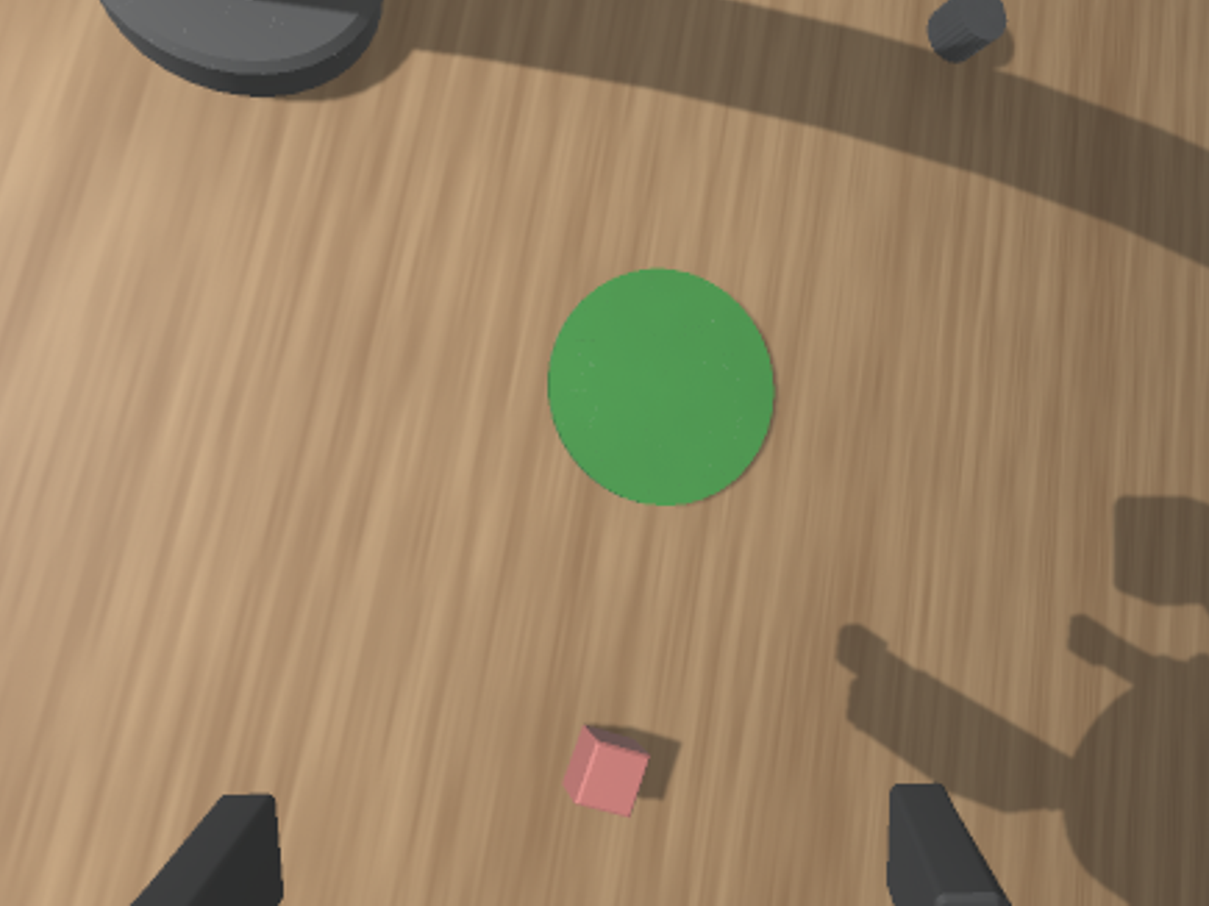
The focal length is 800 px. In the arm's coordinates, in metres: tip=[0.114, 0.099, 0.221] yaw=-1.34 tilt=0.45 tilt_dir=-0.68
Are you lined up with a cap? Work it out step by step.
Cap: at (965, 23)
Where the gripper would land: (439, 592)
Gap right in the image ≈ 0.225 m
Gap up in the image ≈ 0.244 m
Image right, in the arm's axes = (cos(yaw), sin(yaw)) = (cos(-1.34), sin(-1.34)) = (0.229, -0.973)
Image up, in the arm's axes = (-sin(yaw), cos(yaw)) = (0.973, 0.229)
Move = gap right × image right + gap up × image up = 0.225 × (0.229, -0.973) + 0.244 × (0.973, 0.229) = (0.289, -0.163) m
Goal = tip + move = (0.114, 0.099) + (0.289, -0.163) = (0.403, -0.064) m
Length of the move = √(0.289² + (-0.163)²) = 0.332 m
Lined up (within 0.02 m)? 0.332 ≥ 0.02, so no
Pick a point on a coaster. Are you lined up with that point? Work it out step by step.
Coaster: at (660, 387)
Where the gripper would land: (439, 592)
Gap right in the image ≈ 0.081 m
Gap up in the image ≈ 0.073 m
Image right, in the arm's axes = (cos(yaw), sin(yaw)) = (cos(-1.34), sin(-1.34)) = (0.229, -0.973)
Image up, in the arm's axes = (-sin(yaw), cos(yaw)) = (0.973, 0.229)
Move = gap right × image right + gap up × image up = 0.081 × (0.229, -0.973) + 0.073 × (0.973, 0.229) = (0.090, -0.062) m
Goal = tip + move = (0.114, 0.099) + (0.090, -0.062) = (0.204, 0.037) m
Length of the move = √(0.090² + (-0.062)²) = 0.109 m
Lined up (within 0.02 m)? 0.109 ≥ 0.02, so no
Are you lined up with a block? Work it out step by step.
Block: at (607, 771)
Where the gripper would land: (439, 592)
Gap right in the image ≈ 0.055 m
Gap up in the image ≈ -0.060 m
Image right, in the arm's axes = (cos(yaw), sin(yaw)) = (cos(-1.34), sin(-1.34)) = (0.229, -0.973)
Image up, in the arm's axes = (-sin(yaw), cos(yaw)) = (0.973, 0.229)
Move = gap right × image right + gap up × image up = 0.055 × (0.229, -0.973) + (-0.060) × (0.973, 0.229) = (-0.046, -0.067) m
Goal = tip + move = (0.114, 0.099) + (-0.046, -0.067) = (0.068, 0.032) m
Length of the move = √((-0.046)² + (-0.067)²) = 0.081 m
Lined up (within 0.02 m)? 0.081 ≥ 0.02, so no
